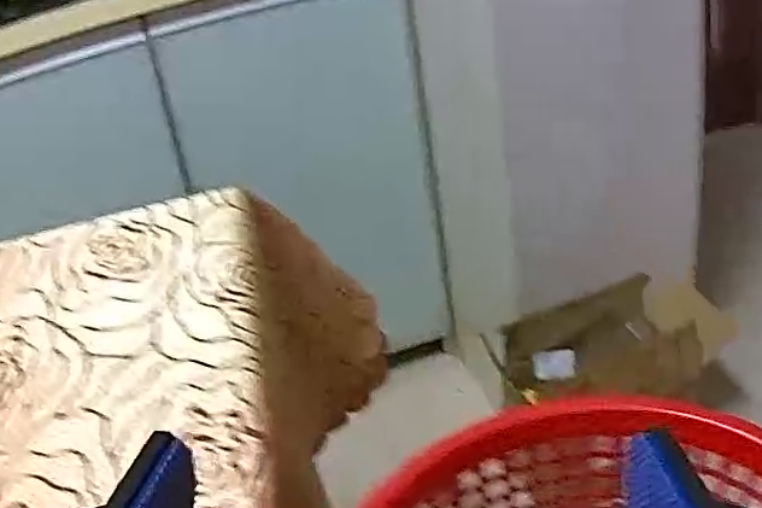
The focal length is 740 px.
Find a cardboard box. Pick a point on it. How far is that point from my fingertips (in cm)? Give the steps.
Where the fingertips would meet: at (416, 461), depth ≈ 12.9 cm
Cardboard box: at (633, 338), depth ≈ 100.8 cm
Ahead = object depth - fingertip depth = 100.8 - 12.9 = 87.9 cm
Right of the fingertips ≈ 31.3 cm
Down from the fingertips ≈ 7.8 cm
Straight-line distance = √(ahead² + right² + down²) = √(87.9² + 31.3² + 7.8²) = 93.6 cm
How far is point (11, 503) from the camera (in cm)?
28.7
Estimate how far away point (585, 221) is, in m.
1.01
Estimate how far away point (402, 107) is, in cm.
113.9
